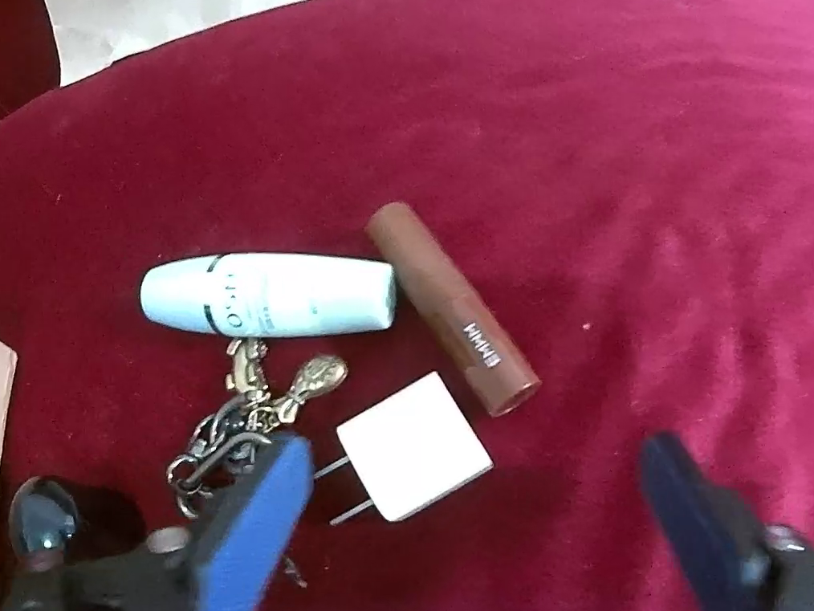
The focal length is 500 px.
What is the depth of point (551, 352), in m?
0.148
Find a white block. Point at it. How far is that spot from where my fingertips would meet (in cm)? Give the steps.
Where the fingertips would meet: at (483, 439), depth ≈ 12.9 cm
White block: at (413, 447), depth ≈ 11.3 cm
Forward = object depth − fingertip depth = 11.3 − 12.9 = -1.6 cm
Right of the fingertips ≈ -1.7 cm
Down from the fingertips ≈ -0.2 cm
Total distance = √(forward² + right² + down²) = √((-1.6)² + (-1.7)² + (-0.2)²) = 2.3 cm
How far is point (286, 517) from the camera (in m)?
0.092
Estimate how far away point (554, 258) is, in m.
0.162
